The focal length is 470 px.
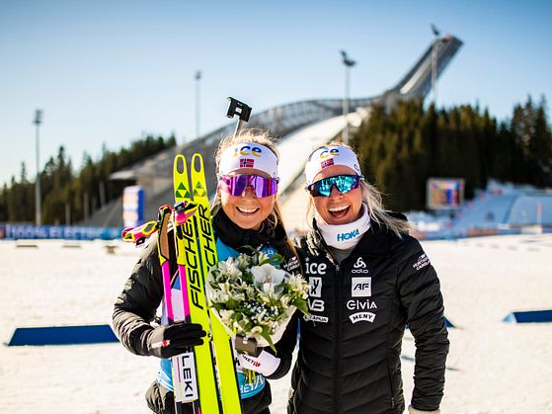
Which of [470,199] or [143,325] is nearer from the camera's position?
[143,325]

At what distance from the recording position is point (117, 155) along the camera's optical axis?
6902 centimetres

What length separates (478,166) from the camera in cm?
4561

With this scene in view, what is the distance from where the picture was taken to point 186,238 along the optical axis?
2406 mm

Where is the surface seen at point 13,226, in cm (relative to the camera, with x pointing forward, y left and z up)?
(3045, 1665, -125)

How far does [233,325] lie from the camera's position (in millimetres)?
2025

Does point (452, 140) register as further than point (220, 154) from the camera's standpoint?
Yes

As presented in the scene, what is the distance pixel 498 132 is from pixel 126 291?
55.2 m

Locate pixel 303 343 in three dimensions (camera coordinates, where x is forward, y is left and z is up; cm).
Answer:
(258, -15, -75)

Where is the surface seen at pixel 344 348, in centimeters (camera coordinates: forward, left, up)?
(244, -36, -74)

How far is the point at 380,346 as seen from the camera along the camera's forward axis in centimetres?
245

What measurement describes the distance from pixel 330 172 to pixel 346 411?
1.27 meters

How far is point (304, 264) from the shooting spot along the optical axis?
2570mm

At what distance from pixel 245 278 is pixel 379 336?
860 mm

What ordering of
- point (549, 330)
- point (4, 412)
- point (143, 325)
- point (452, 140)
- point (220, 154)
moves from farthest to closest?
point (452, 140), point (549, 330), point (4, 412), point (220, 154), point (143, 325)

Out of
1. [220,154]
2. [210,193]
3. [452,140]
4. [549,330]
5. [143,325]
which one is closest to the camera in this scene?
[143,325]

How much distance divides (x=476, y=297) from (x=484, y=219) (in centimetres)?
3440

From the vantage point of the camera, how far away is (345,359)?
2.44 meters

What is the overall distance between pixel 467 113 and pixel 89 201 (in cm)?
5090

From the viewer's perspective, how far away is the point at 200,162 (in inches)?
115

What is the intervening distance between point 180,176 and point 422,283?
148 centimetres

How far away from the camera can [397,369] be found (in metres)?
2.48

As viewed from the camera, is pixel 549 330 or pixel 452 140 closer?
pixel 549 330
